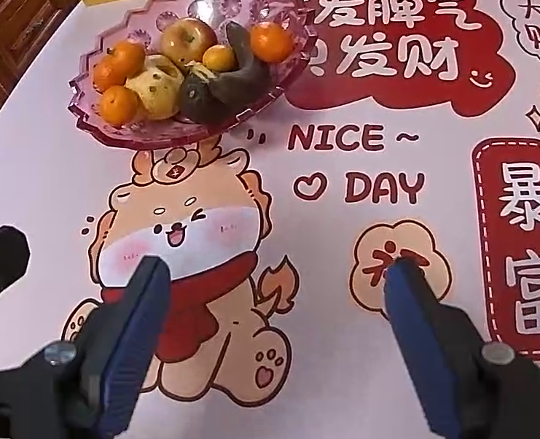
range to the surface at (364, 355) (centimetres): 31.5
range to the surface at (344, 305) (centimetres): 33.7
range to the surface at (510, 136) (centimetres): 37.6
